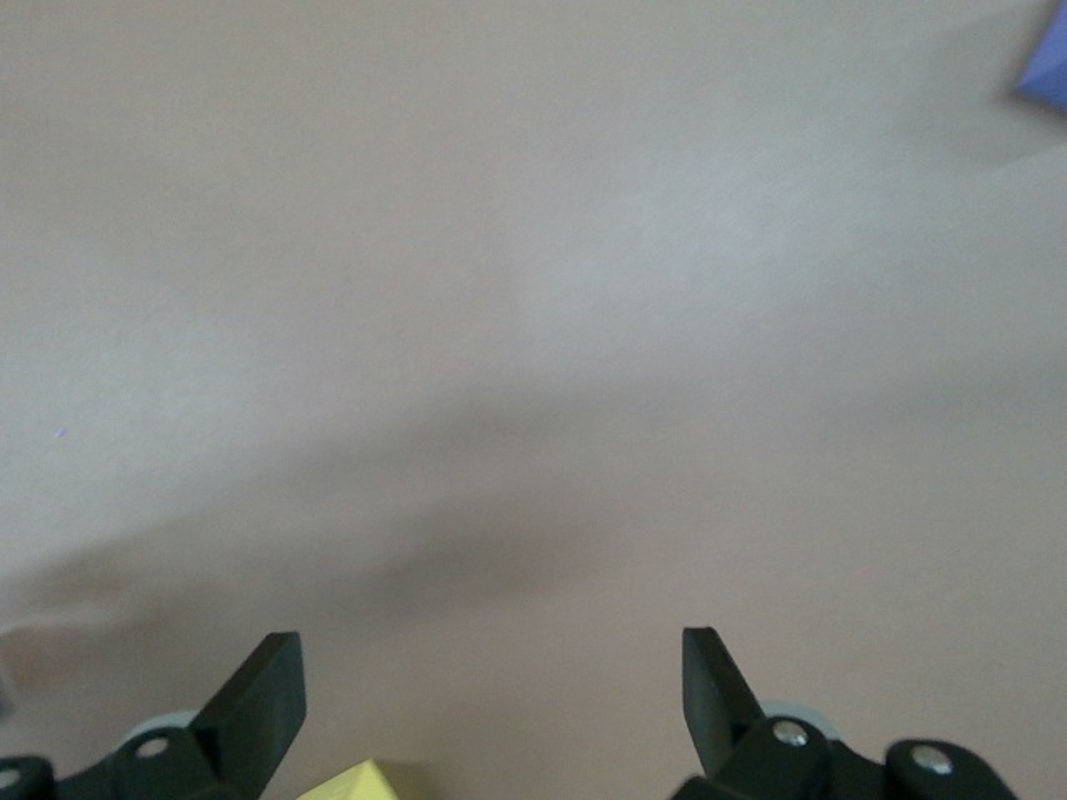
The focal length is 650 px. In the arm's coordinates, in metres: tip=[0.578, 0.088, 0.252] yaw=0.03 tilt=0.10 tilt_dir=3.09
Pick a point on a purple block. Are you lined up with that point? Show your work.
Purple block: pixel (1042, 82)
Where the gripper would land: (557, 451)
Offset right in the picture: about 0.270 m
Offset up in the picture: about 0.211 m
Picture right, in the arm's axes = (cos(yaw), sin(yaw)) = (cos(0.03), sin(0.03)) = (1.000, 0.030)
Picture up, in the arm's axes = (-sin(yaw), cos(yaw)) = (-0.030, 1.000)
Move = offset right * picture right + offset up * picture up = 0.270 * (1.000, 0.030) + 0.211 * (-0.030, 1.000) = (0.264, 0.219) m
Target = tip + move = (0.578, 0.088) + (0.264, 0.219) = (0.842, 0.307) m
Distance to move = sqrt(0.264^2 + 0.219^2) = 0.343 m
Lined up (within 0.02 m)? 0.343 >= 0.02, so no
